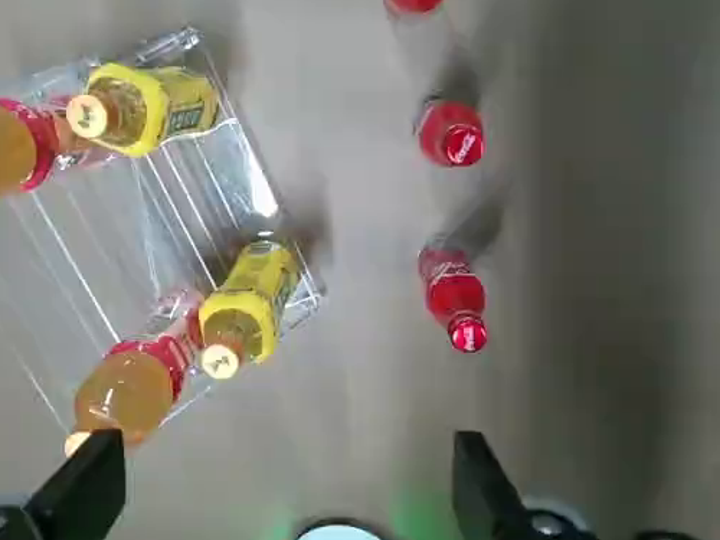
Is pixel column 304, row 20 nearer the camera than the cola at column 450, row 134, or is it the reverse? the cola at column 450, row 134
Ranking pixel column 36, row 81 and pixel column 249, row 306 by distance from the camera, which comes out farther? pixel column 36, row 81
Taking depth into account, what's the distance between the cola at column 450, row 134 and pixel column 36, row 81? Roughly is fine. ~0.45 m
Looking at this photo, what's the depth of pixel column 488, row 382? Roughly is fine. ~0.66 m
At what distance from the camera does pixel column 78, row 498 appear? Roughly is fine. ~0.11 m
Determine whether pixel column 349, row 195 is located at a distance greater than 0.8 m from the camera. no
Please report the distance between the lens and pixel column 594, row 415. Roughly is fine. ~0.67 m
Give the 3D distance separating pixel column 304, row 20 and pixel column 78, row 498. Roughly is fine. ~0.51 m
